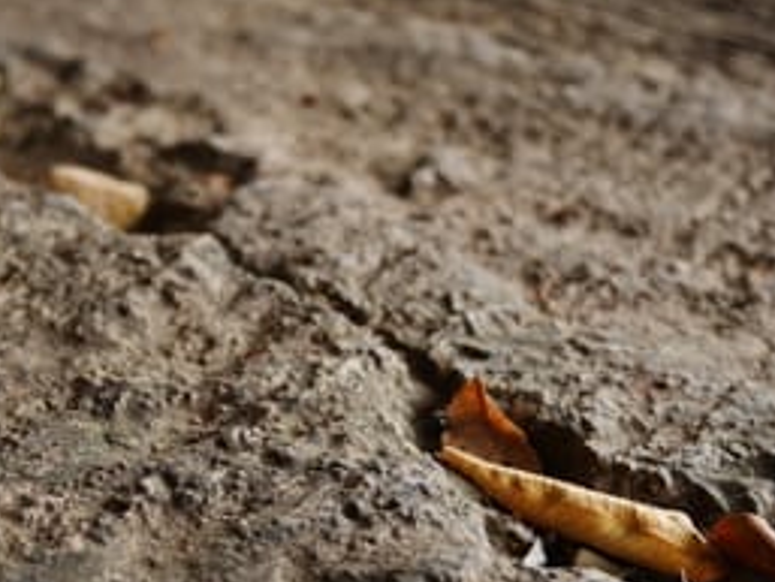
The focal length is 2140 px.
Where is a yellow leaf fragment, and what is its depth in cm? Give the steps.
Position in the image: (598, 520)
Edge pixels: (441, 459), (725, 568)
Apparent size = √((725 − 441)² + (568 − 459)²) = 304 px
Real size ≈ 4.2 cm
Depth = focal length × real size ÷ apparent size = 2140 × 4.2 ÷ 304 = 29.6 cm
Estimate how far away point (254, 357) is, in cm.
32.7
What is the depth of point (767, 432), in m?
0.312
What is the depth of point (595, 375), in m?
0.325
